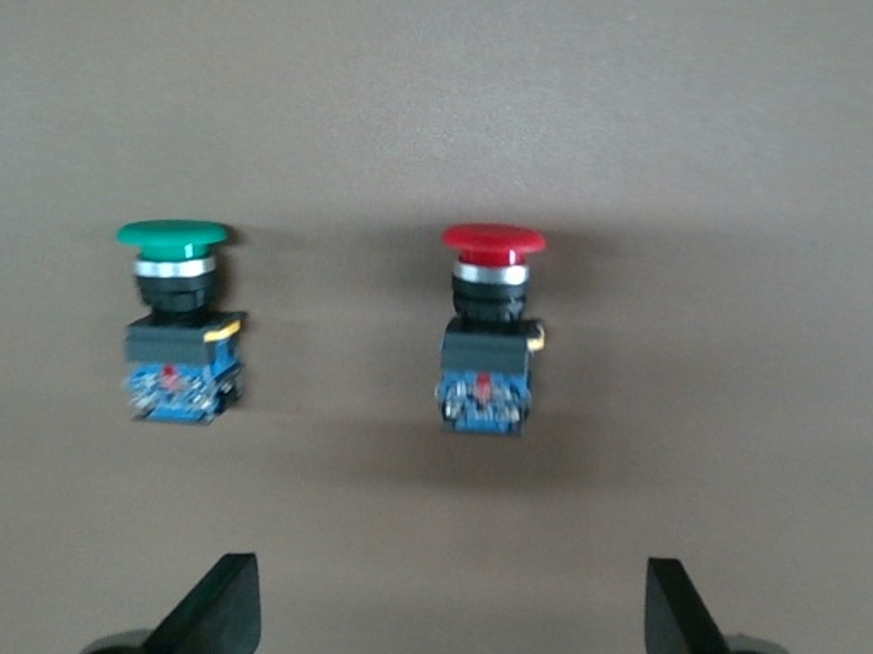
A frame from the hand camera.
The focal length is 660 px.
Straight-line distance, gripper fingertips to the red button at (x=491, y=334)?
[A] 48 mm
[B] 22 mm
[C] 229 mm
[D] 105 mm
D
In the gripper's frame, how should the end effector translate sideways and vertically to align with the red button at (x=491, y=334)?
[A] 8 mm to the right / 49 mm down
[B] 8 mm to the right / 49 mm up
B
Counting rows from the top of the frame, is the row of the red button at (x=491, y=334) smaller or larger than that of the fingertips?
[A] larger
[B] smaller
B
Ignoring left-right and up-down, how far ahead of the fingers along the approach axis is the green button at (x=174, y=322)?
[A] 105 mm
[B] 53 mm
A
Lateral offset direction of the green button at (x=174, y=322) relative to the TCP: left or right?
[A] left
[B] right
A
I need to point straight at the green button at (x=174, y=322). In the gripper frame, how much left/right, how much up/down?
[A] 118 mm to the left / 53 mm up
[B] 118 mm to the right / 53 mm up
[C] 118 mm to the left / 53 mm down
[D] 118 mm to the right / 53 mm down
A
